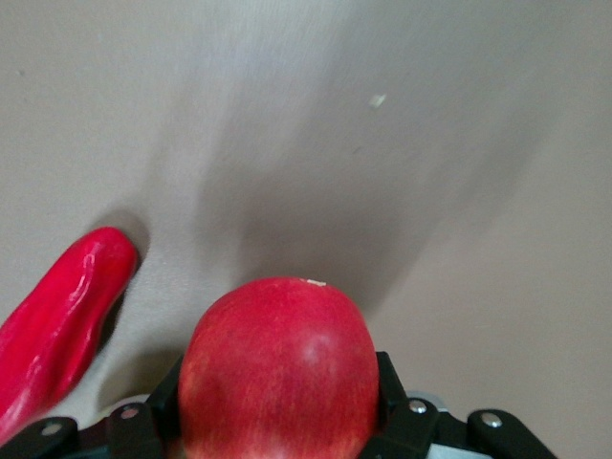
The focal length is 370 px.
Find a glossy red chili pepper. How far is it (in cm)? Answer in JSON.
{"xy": [59, 320], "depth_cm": 14.8}
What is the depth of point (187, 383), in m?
0.123
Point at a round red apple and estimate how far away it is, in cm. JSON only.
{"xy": [280, 371], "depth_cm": 11.9}
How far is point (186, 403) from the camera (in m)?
0.120
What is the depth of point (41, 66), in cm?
15.2
